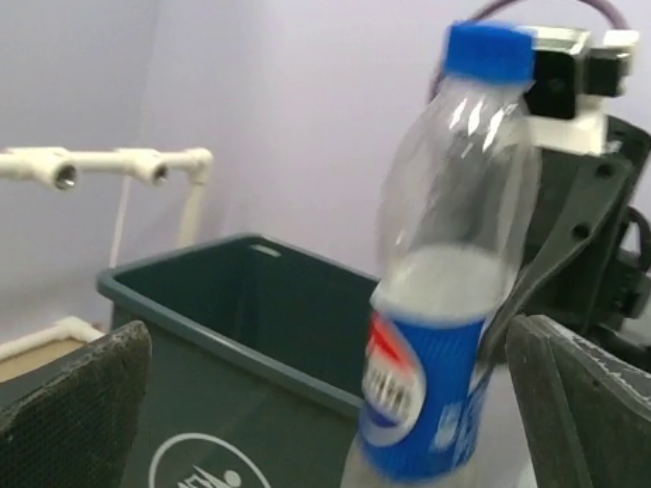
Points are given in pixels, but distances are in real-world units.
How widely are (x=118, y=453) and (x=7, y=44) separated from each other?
2.740ft

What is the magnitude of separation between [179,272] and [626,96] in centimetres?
58.9

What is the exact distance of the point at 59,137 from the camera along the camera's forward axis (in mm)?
945

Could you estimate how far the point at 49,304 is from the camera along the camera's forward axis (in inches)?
41.51

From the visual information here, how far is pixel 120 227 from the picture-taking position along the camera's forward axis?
3.733 feet

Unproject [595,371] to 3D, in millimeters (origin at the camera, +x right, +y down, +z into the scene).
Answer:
(47, 22, 103)

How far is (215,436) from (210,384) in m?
0.05

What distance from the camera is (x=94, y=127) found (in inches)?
39.27

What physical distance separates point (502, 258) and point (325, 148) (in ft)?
2.43

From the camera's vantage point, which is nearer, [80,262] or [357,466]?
[357,466]

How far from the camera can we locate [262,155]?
990mm

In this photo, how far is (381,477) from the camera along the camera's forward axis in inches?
9.45

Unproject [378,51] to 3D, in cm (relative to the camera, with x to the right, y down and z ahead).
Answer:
(7.9, -28.3, 87.8)

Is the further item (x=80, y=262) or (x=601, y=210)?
(x=80, y=262)

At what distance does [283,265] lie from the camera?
2.430 ft

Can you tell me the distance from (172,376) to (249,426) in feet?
0.26

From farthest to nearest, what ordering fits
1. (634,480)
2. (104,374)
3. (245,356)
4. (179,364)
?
(179,364) → (245,356) → (104,374) → (634,480)

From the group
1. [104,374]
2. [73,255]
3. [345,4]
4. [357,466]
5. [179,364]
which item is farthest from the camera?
[73,255]

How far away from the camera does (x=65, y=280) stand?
106.6 cm

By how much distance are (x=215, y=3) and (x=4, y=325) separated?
0.61 metres

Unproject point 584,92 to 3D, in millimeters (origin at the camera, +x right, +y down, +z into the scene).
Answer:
(130, -76, 293)

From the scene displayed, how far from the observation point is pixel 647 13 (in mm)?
719

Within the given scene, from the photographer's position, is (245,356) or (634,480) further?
(245,356)
